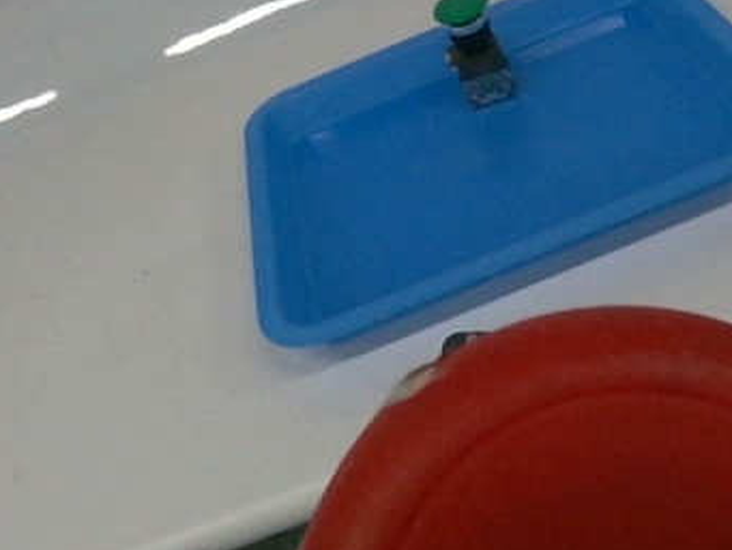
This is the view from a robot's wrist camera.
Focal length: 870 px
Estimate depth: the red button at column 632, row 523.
7 cm.
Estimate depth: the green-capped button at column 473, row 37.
55 cm.
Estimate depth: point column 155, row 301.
58 cm.
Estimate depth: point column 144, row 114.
78 cm.
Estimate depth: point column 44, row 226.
71 cm.
